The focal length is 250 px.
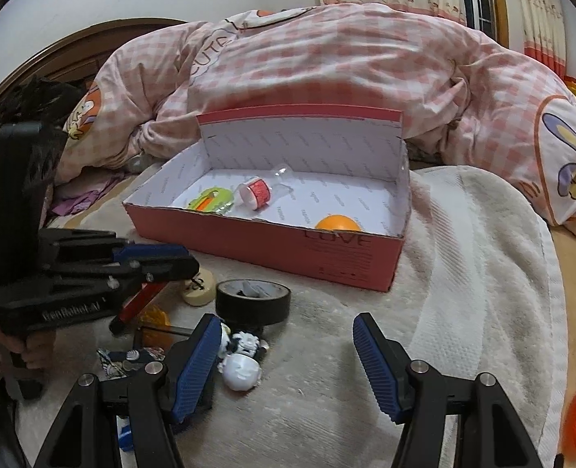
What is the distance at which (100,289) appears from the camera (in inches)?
3.87

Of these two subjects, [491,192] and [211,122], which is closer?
[491,192]

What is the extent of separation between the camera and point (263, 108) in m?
0.282

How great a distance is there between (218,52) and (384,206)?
368 mm

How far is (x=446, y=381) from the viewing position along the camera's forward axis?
2.35 inches

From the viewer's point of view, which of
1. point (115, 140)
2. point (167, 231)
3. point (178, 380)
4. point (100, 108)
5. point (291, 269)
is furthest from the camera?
point (115, 140)

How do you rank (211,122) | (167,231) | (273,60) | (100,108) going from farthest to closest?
1. (100,108)
2. (211,122)
3. (273,60)
4. (167,231)

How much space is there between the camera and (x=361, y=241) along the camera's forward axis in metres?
0.151

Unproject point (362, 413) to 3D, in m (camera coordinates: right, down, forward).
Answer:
(0.038, 0.091, 0.100)

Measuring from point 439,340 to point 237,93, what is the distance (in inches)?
13.58

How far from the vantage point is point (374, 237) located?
14.6 centimetres

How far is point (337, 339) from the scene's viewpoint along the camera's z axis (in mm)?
134

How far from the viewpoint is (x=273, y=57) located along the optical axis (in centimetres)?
27.8

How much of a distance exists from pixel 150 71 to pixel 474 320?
632 mm

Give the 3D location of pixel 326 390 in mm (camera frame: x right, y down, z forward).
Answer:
(20, 81, 111)

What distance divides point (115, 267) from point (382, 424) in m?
0.172

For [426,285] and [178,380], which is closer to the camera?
[178,380]

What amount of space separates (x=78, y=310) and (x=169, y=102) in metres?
0.450

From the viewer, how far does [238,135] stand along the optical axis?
32.2 centimetres

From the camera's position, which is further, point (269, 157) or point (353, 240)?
point (269, 157)

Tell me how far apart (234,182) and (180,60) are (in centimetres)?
35.7

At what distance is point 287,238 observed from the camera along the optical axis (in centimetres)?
17.2

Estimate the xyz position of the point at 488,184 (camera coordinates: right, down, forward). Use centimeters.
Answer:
(23.0, -6.3, 21.6)
